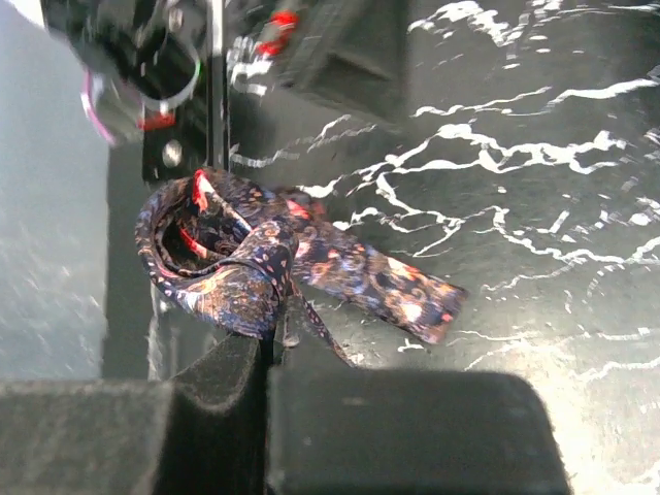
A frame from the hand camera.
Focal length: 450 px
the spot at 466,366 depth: 29.3 centimeters
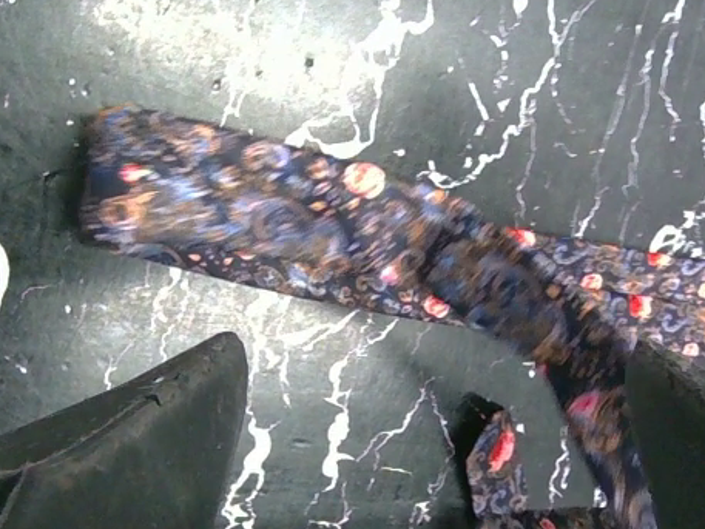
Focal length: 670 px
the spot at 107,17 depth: 21.9 centimeters
